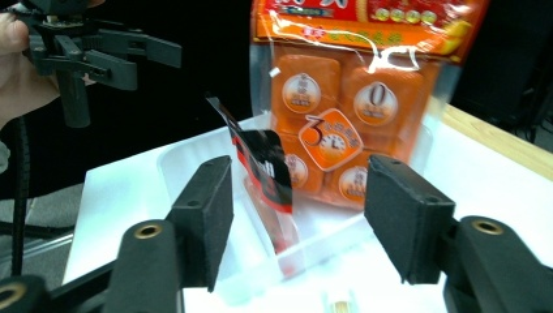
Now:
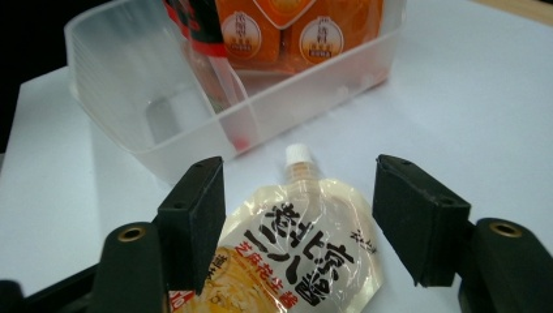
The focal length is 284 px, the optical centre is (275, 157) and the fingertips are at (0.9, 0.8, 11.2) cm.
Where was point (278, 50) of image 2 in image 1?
[320, 185]
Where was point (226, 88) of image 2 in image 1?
[284, 228]
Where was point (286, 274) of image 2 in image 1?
out of view
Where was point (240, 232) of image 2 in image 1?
out of view
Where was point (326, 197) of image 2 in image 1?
out of view
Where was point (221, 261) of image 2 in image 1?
out of view
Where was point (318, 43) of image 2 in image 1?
[355, 185]
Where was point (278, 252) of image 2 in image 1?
out of view
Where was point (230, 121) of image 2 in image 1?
[285, 259]
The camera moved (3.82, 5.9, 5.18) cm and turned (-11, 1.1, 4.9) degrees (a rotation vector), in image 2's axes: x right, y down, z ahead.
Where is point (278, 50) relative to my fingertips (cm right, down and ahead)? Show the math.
Same point in image 1: (320, 185)
Lens distortion: small
Without the rotation = (320, 185) rotated by (11, -1.1, -4.9) degrees = (314, 127)
Parallax in y = 127 - 50 = 77 px
Pixels from centre = 127 - 157 = -30 px
Depth = (focal length * move down - pixels from centre * move ahead) / parallax = (284 * 5.9 - (-30) * 5.18) / 77 = (1675.6 - (-155.4)) / 77 = 1831 / 77 = 23.8 cm
Right of the camera = (x - centre x) * depth / focal length = (278 - 275) * 23.8 / 284 = 0.3 cm
Down from the camera = (y - centre y) * depth / focal length = (50 - 157) * 23.8 / 284 = -9.0 cm
From the fingertips = (right, down, depth) - fingertips = (0.3, -9.0, 23.8) - (0.9, 0.8, 11.2) = (-0.6, -9.8, 12.6) cm
Between the fingers? no
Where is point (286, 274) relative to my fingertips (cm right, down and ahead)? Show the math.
Same point in image 1: out of view, so can't triangulate
Depth: about 14.9 cm
Right of the camera = (x - centre x) * depth / focal length = (286 - 275) * 14.9 / 284 = 0.6 cm
Down from the camera = (y - centre y) * depth / focal length = (274 - 157) * 14.9 / 284 = 6.1 cm
From the fingertips = (right, down, depth) - fingertips = (0.6, 6.1, 14.9) - (0.9, 0.8, 11.2) = (-0.3, 5.3, 3.7) cm
Between the fingers? no
